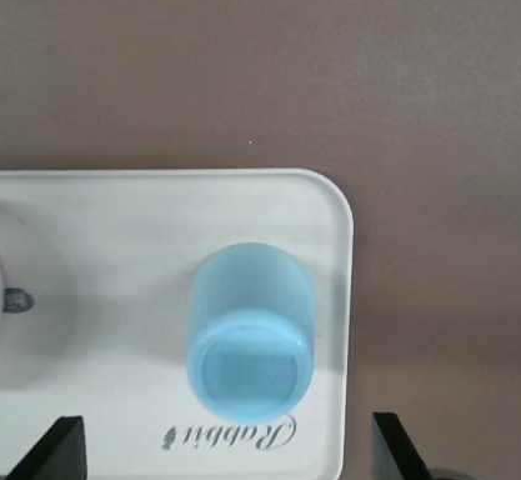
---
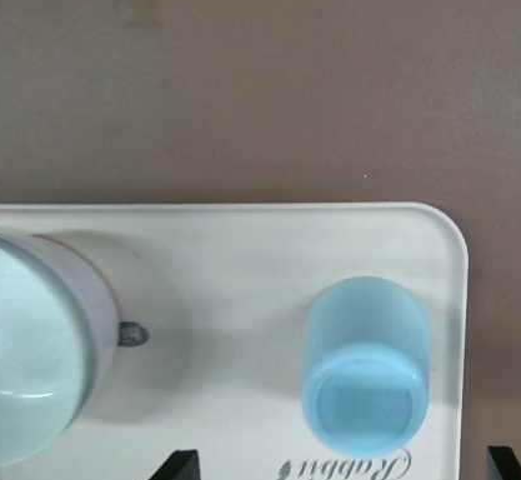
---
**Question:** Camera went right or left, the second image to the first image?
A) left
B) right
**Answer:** B

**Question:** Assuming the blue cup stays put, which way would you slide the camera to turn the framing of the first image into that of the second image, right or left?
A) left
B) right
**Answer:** A

